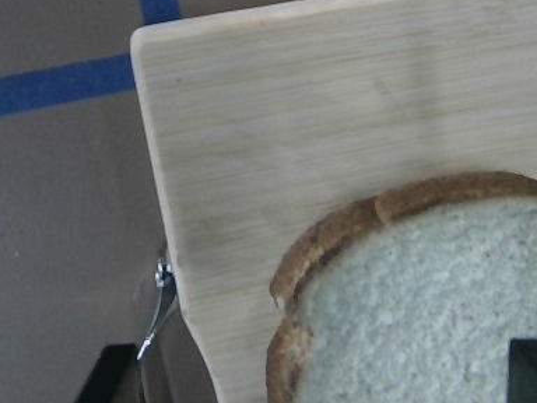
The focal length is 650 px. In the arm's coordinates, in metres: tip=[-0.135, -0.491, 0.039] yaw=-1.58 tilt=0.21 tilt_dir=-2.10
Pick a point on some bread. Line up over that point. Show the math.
Bread: at (406, 293)
Spot straight below the gripper: (308, 337)
Error right in the image ≈ 0.028 m
Error up in the image ≈ 0.009 m
Image right, in the arm's axes = (cos(yaw), sin(yaw)) = (cos(-1.58), sin(-1.58)) = (-0.009, -1.000)
Image up, in the arm's axes = (-sin(yaw), cos(yaw)) = (1.000, -0.009)
Move = error right * image right + error up * image up = 0.028 * (-0.009, -1.000) + 0.009 * (1.000, -0.009) = (0.009, -0.028) m
New position = tip + move = (-0.135, -0.491) + (0.009, -0.028) = (-0.126, -0.519) m
Length of the move = sqrt(0.009^2 + (-0.028)^2) = 0.029 m
Lined up before moving (within 0.02 m)? 0.029 >= 0.02, so no
